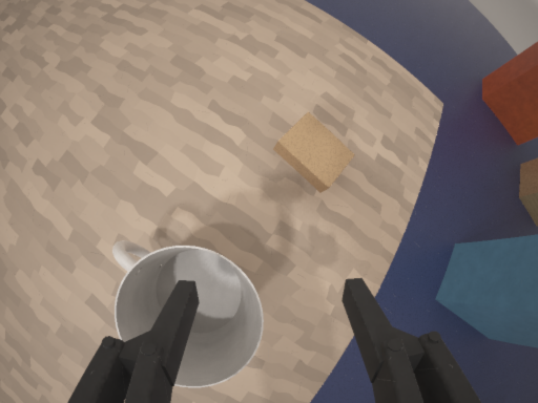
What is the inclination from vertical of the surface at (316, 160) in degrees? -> 90
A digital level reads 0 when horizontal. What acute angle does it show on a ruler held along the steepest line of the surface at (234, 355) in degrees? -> 90
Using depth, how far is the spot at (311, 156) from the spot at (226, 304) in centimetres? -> 18.5
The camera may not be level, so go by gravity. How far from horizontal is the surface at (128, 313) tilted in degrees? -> 90
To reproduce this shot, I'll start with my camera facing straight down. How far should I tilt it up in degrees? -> 16
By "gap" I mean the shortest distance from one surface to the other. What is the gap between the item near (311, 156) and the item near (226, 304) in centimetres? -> 12.9
